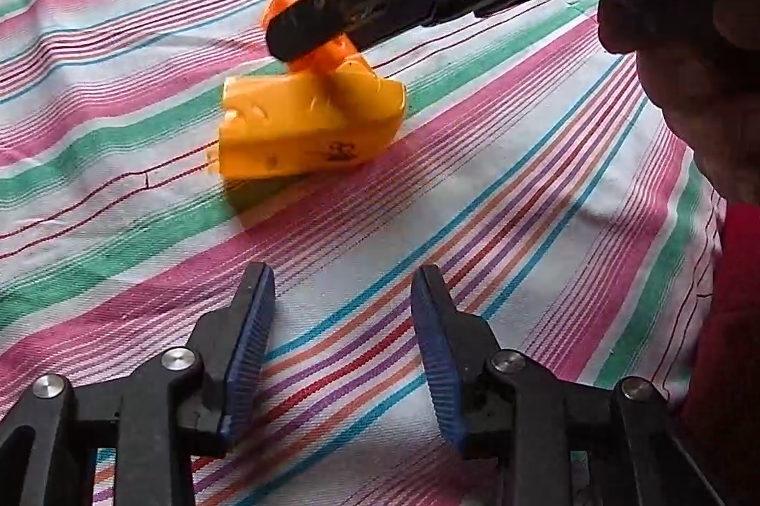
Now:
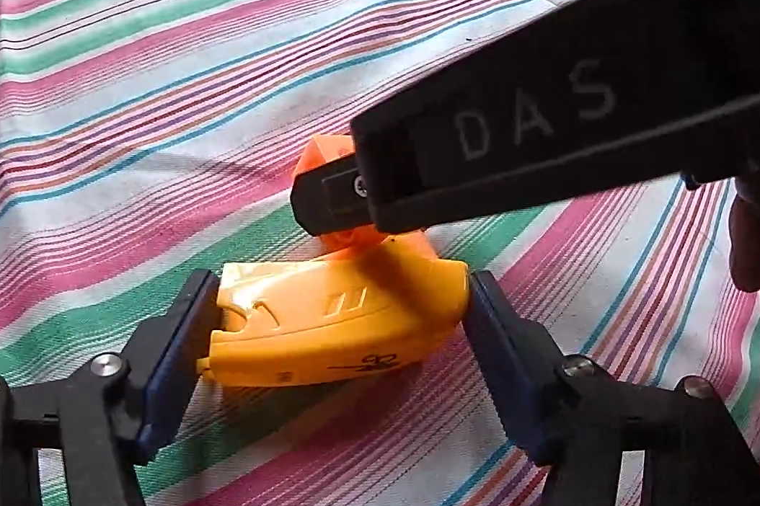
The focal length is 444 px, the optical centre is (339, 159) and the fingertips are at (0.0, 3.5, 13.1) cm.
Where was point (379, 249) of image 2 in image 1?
[339, 72]
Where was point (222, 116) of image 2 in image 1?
[222, 14]
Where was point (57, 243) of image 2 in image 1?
[94, 90]
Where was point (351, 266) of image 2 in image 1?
[318, 80]
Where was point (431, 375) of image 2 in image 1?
[382, 172]
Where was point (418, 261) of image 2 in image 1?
[368, 79]
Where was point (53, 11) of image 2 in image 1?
out of view
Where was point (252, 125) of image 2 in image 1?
[246, 19]
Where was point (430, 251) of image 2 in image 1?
[377, 75]
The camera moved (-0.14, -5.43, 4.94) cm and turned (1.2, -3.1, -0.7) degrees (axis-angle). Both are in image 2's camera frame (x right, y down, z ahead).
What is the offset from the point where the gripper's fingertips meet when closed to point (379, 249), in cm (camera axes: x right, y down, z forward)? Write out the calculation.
Match in image 1: (339, 72)
Lens distortion: small
Corrected for the turn = (339, 72) rotated by (-1.2, 3.1, 0.7) degrees = (364, 82)
Shift in y = 82 - 249 = -167 px
Pixels from centre = 82 - 159 = -77 px
Depth = (focal length · move down - pixels from centre · move ahead) / shift = (444 · (-5.43) - (-77) · 4.94) / (-167) = (-2410.92 - (-380.38)) / (-167) = -2030.54 / (-167) = 12.2 cm
Right of the camera = (x - centre x) · depth / focal length = (379 - 339) · 12.2 / 444 = 1.1 cm
Down from the camera = (y - centre y) · depth / focal length = (249 - 159) · 12.2 / 444 = 2.5 cm
Offset = (right, down, depth) - fingertips = (1.1, 2.5, 12.2) - (0.0, 3.5, 13.1) = (1.1, -1.0, -0.9) cm
Would the fingertips close on that exact spot? maybe
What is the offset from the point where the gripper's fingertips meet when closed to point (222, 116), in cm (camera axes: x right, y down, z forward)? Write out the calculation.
Match in image 1: (222, 14)
Lens distortion: too large to triangulate
Depth by eye ≈ 17.1 cm
Right of the camera = (x - centre x) · depth / focal length = (222 - 339) · 17.1 / 444 = -4.5 cm
Down from the camera = (y - centre y) · depth / focal length = (116 - 159) · 17.1 / 444 = -1.7 cm
Offset = (right, down, depth) - fingertips = (-4.5, -1.7, 17.1) - (0.0, 3.5, 13.1) = (-4.5, -5.2, 4.0) cm
Would the fingertips close on that exact spot? no
